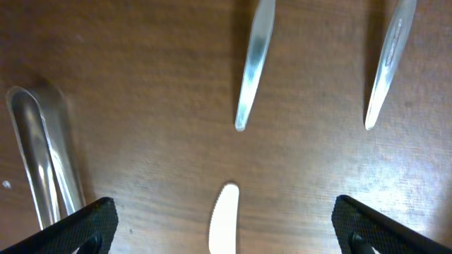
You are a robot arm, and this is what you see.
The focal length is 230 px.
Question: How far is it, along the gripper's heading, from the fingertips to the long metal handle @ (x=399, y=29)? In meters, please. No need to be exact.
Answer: 0.07 meters

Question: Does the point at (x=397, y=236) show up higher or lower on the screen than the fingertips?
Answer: lower

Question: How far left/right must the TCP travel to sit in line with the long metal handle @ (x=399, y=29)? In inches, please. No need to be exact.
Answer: 4 inches to the right

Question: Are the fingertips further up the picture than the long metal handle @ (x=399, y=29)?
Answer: no

